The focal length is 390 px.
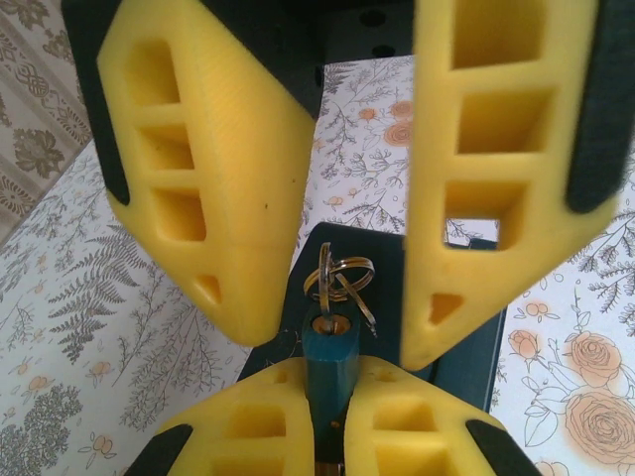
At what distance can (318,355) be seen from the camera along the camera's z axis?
70mm

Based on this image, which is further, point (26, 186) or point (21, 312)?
point (26, 186)

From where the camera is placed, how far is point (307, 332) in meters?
0.074

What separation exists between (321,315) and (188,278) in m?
0.028

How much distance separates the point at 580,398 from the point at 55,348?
1.341 feet

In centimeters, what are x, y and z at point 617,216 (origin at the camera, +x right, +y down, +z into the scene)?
(22.8, -1.6, 29.0)

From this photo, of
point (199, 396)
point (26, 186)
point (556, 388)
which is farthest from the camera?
point (26, 186)

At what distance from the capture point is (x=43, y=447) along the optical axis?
0.955ft

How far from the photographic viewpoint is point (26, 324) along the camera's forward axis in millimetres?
373

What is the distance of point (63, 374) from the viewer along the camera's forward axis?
0.327 m

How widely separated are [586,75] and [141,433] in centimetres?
32.6

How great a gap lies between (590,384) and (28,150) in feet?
2.173

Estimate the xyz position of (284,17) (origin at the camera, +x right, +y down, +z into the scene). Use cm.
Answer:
(-0.6, -4.3, 7.5)

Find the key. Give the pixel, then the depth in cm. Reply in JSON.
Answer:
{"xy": [326, 290], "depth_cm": 8.0}

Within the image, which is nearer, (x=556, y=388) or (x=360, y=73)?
(x=556, y=388)

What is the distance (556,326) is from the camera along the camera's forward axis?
25.4 cm

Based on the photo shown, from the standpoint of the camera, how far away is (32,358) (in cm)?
34.6

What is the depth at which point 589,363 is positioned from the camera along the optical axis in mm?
237
